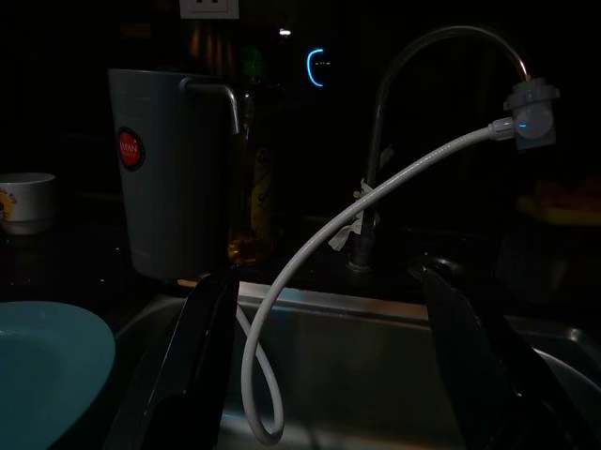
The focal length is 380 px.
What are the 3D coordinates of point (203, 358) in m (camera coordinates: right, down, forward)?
(-0.018, 0.027, 0.072)

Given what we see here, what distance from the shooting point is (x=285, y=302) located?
0.458m

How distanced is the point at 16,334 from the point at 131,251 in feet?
0.507

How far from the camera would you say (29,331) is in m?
0.328

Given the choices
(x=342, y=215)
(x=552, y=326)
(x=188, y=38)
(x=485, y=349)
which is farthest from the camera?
(x=188, y=38)

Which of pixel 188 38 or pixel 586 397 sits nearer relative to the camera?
pixel 586 397

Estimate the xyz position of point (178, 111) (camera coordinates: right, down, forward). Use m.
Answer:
(-0.124, -0.110, 0.389)

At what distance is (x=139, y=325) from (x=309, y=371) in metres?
0.206

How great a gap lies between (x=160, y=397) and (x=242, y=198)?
1.350 ft

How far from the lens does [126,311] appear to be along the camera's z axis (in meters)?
0.420

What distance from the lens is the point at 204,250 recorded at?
18.23 inches

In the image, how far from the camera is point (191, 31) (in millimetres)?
505

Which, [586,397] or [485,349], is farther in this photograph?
[586,397]

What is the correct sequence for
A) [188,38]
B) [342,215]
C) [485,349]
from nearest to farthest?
1. [485,349]
2. [342,215]
3. [188,38]

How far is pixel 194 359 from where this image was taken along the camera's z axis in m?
0.070

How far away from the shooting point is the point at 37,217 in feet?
1.783

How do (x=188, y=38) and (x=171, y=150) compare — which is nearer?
(x=171, y=150)

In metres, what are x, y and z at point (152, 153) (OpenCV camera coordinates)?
(-0.154, -0.068, 0.398)

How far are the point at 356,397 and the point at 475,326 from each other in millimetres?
429

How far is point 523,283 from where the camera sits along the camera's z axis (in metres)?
0.458

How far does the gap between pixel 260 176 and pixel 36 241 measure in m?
0.334

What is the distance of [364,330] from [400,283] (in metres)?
0.077

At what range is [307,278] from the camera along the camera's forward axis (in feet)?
1.591
